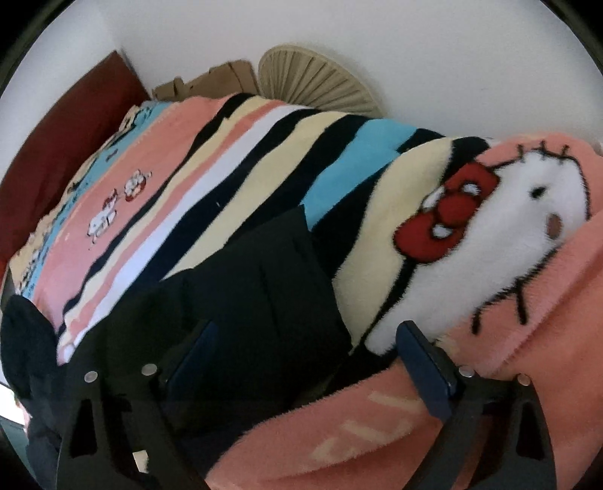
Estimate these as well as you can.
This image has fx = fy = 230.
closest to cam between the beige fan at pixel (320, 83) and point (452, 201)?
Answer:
It's point (452, 201).
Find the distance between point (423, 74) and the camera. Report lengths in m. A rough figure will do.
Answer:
Point (423, 74) sits about 0.19 m away.
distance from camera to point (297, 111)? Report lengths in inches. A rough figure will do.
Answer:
I'd estimate 10 in.
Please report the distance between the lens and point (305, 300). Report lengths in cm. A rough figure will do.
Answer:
13 cm, roughly.
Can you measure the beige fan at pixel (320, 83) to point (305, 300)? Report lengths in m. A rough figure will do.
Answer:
About 0.33 m.
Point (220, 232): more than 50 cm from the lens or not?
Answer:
No.
